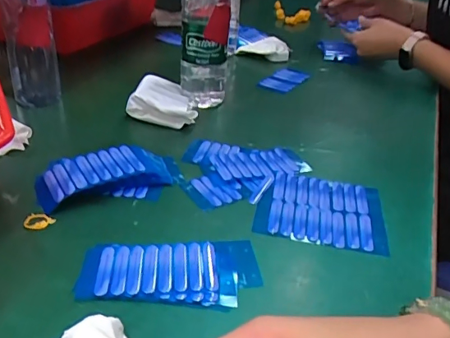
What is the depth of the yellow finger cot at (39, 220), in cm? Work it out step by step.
Opposite edges: (23, 221), (56, 221)
Real size ≈ 2.9 cm
Apparent size = 56 − 23 = 33 px
Focal length ≈ 460 px
Distance from the camera = focal length × real size / apparent size = 460 × 2.9 / 33 = 40.4 cm
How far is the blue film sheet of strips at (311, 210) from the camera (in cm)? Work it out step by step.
Opposite edges: (256, 208), (386, 231)
Real size ≈ 12.8 cm
Apparent size = √((386 − 256)² + (231 − 208)²) = 132 px
Distance from the camera = focal length × real size / apparent size = 460 × 12.8 / 132 = 44.6 cm
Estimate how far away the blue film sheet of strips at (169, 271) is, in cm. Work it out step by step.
Opposite edges: (76, 280), (262, 280)
Real size ≈ 14.7 cm
Apparent size = 262 − 76 = 186 px
Distance from the camera = focal length × real size / apparent size = 460 × 14.7 / 186 = 36.4 cm
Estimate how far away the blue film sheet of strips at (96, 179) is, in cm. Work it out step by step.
Opposite edges: (35, 190), (163, 160)
Real size ≈ 13.1 cm
Apparent size = √((163 − 35)² + (190 − 160)²) = 131 px
Distance from the camera = focal length × real size / apparent size = 460 × 13.1 / 131 = 46.0 cm
